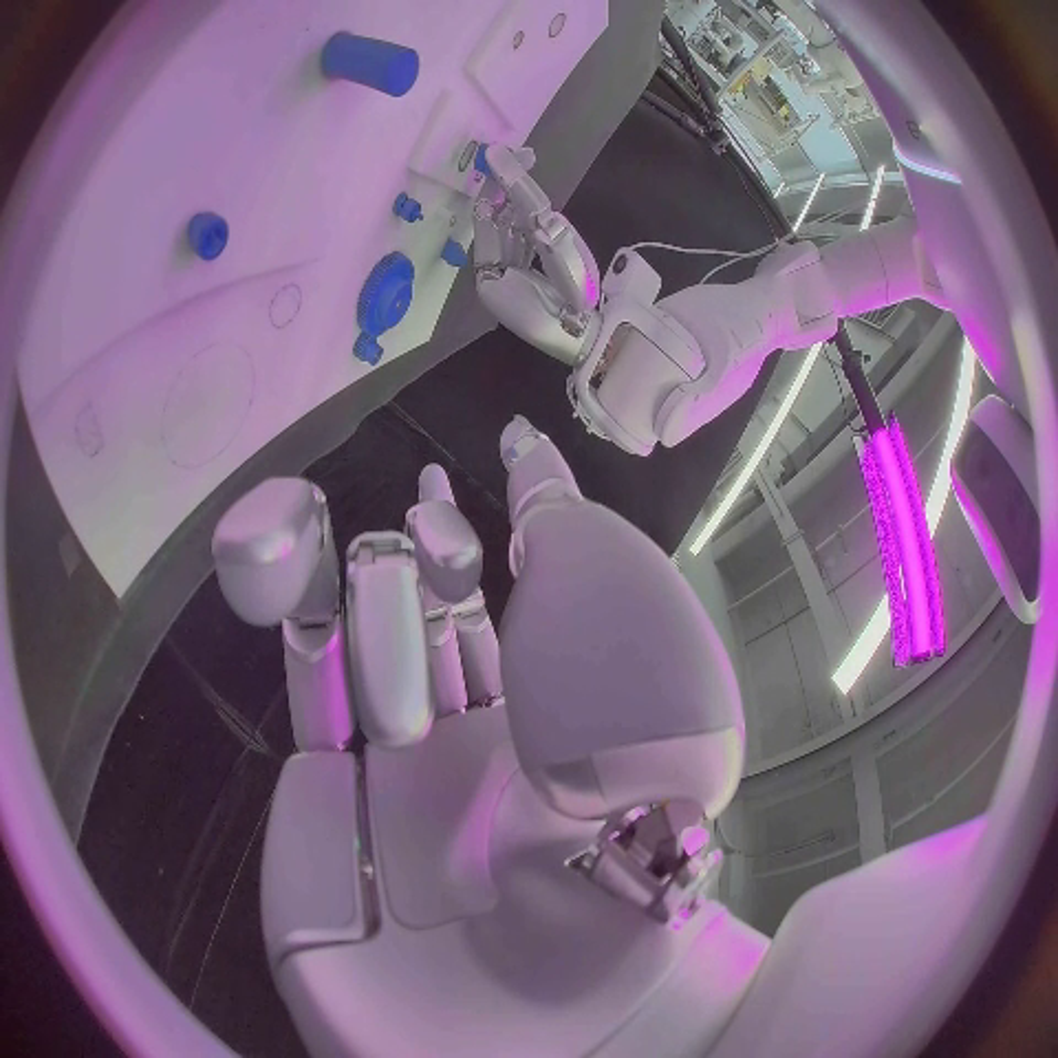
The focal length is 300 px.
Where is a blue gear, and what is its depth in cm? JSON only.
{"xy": [386, 292], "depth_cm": 19.2}
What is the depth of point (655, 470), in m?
1.147
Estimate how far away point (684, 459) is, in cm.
113.4
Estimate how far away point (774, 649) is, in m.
1.945
